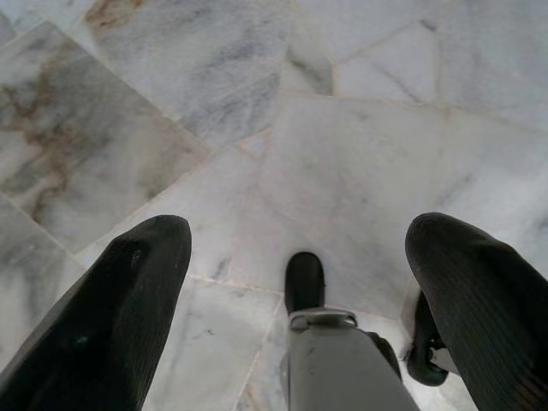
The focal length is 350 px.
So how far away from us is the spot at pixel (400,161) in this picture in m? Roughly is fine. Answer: 0.65
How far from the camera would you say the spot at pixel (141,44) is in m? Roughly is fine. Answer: 0.68
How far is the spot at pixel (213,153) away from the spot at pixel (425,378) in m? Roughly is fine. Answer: 0.55
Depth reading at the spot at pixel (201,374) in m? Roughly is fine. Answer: 0.63
